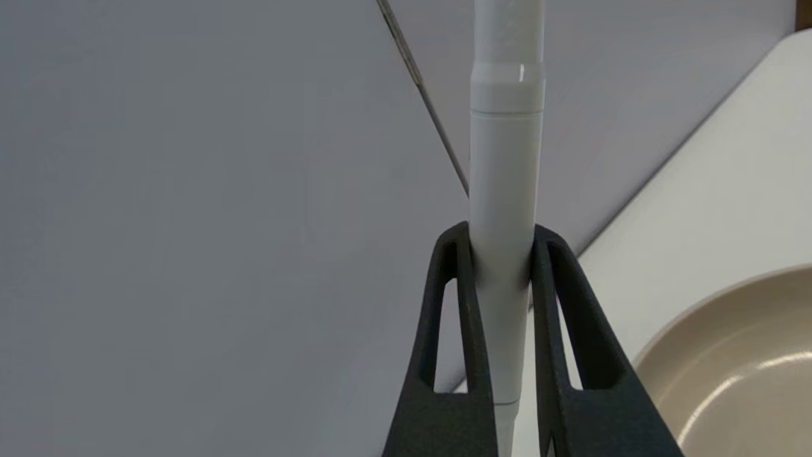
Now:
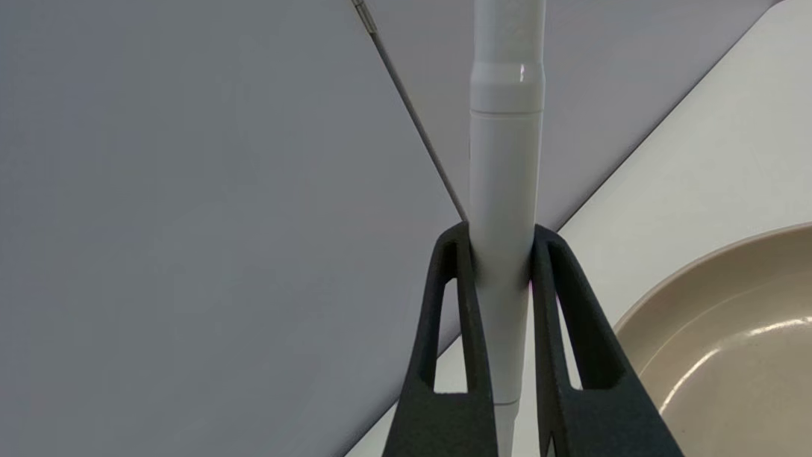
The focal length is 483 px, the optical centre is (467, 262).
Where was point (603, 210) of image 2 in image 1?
[624, 238]
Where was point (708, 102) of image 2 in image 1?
[724, 135]
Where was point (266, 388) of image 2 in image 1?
[319, 405]
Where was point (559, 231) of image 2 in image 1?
[582, 257]
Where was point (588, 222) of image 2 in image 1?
[610, 250]
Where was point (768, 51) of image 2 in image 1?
[781, 86]
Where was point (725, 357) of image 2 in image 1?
[740, 385]
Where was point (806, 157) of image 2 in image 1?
out of view
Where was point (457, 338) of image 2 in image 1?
hidden
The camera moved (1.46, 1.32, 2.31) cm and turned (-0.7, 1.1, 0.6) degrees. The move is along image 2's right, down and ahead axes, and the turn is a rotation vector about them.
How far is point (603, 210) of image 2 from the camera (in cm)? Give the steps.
Match in image 1: (624, 238)
Lens distortion: small
With the camera's turn undone = (624, 238) rotated by (0.7, -1.1, -0.6) degrees = (614, 231)
Disparity in y = 231 − 210 = 21 px
Pixels from centre = 231 − 262 = -31 px
Depth = (focal length × move down − pixels from centre × move ahead) ÷ disparity = (483 × 1.32 − (-31) × 2.31) ÷ 21 = (637.56 − (-71.61)) ÷ 21 = 709.17 ÷ 21 = 33.8 cm
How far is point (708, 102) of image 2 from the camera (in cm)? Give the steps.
Match in image 1: (724, 135)
Lens distortion: small
With the camera's turn undone = (724, 135) rotated by (0.7, -1.1, -0.6) degrees = (712, 127)
Disparity in y = 127 − 102 = 25 px
Pixels from centre = 127 − 262 = -135 px
Depth = (focal length × move down − pixels from centre × move ahead) ÷ disparity = (483 × 1.32 − (-135) × 2.31) ÷ 25 = (637.56 − (-311.85)) ÷ 25 = 949.41 ÷ 25 = 38.0 cm
